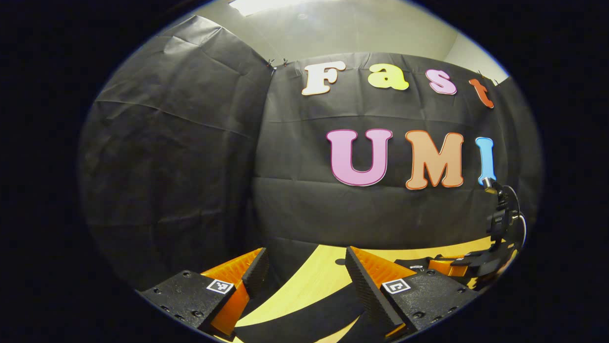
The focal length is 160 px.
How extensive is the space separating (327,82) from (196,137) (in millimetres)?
767

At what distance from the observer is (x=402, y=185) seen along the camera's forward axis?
581 millimetres

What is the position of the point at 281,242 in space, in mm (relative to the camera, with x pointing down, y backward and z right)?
(459, -801, -133)

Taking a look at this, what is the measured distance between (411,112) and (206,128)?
2.985 ft

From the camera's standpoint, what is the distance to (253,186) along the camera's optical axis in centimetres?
86.8

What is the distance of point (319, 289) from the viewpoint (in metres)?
0.340

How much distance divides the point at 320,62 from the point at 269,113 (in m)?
0.537

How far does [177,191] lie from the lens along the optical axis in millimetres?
394

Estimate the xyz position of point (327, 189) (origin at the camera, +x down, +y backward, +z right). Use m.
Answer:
(0.097, -0.720, 0.110)

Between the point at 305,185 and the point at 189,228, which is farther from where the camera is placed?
the point at 305,185

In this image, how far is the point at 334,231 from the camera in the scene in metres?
0.698

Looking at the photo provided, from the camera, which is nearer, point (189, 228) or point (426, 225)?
point (189, 228)

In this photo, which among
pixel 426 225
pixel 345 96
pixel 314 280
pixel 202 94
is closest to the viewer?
pixel 314 280

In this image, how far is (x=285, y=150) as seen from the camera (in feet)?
2.780

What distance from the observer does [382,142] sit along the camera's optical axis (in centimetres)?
62.6

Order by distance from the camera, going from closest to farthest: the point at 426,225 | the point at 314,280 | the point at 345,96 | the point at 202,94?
the point at 314,280, the point at 202,94, the point at 426,225, the point at 345,96

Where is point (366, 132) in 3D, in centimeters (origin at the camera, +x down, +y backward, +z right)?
(-21.0, -66.5, 28.8)

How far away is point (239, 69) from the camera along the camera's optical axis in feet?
2.040

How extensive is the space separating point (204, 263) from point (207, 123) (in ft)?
2.128

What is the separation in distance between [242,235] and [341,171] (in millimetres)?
635

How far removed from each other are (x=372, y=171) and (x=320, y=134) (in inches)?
13.07

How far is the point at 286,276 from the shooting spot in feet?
2.548

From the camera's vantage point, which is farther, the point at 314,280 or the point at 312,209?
the point at 312,209
